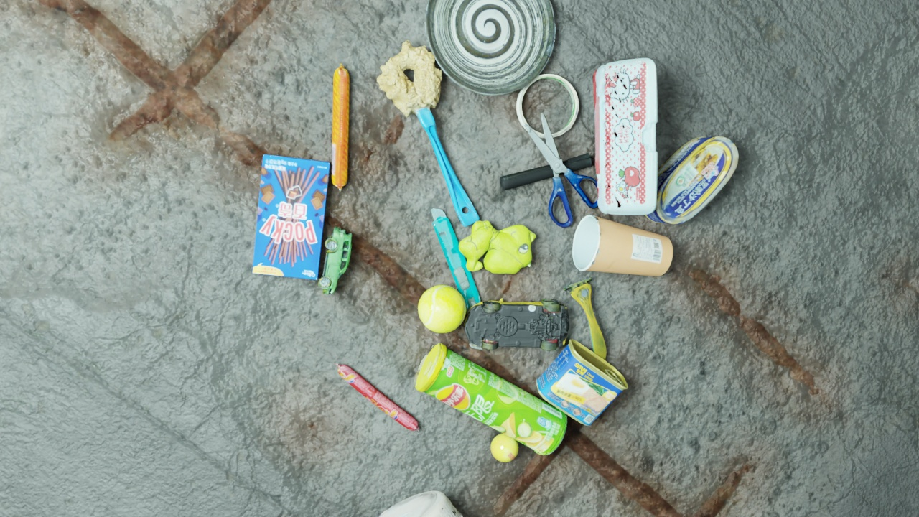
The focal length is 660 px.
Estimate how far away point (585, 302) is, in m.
0.940
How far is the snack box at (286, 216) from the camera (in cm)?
86.4
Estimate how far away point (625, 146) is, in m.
0.829
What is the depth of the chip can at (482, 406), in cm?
92.1
